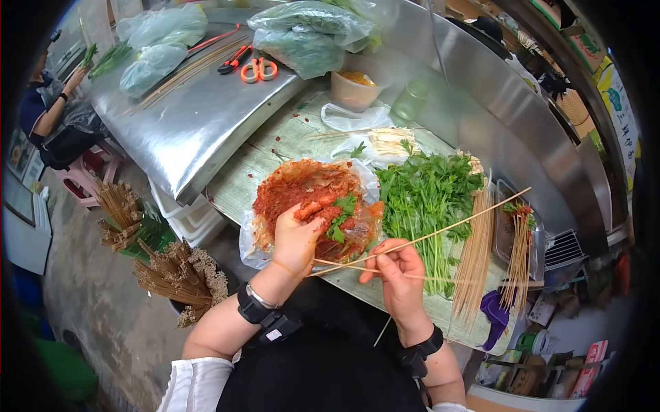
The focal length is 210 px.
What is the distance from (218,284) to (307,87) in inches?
24.68

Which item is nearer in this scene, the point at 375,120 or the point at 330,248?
the point at 330,248

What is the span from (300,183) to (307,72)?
10.15 inches

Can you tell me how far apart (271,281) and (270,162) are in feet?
0.94

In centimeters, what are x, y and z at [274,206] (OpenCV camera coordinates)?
(-9.4, 0.1, 37.5)

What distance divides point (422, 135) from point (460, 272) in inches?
16.57

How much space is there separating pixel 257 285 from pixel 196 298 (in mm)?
463

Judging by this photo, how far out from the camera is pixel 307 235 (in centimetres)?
27.5

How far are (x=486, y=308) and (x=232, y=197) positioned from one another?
0.70m

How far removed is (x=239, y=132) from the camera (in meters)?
0.37

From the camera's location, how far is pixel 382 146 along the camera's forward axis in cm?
48.1

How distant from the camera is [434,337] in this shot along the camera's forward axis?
0.25m

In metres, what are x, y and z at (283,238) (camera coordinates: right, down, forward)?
(-0.058, 0.044, 0.278)

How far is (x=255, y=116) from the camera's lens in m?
0.38

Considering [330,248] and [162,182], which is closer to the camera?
[162,182]

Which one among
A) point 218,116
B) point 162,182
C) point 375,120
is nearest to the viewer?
point 162,182

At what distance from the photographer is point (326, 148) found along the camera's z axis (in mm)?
500

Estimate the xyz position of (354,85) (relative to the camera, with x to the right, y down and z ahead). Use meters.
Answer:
(0.070, -0.300, 0.466)

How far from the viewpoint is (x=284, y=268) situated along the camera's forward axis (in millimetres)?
265

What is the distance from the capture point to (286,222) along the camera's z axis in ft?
0.93

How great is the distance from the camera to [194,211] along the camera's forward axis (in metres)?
0.72

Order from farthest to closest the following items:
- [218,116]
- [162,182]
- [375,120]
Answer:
1. [375,120]
2. [218,116]
3. [162,182]
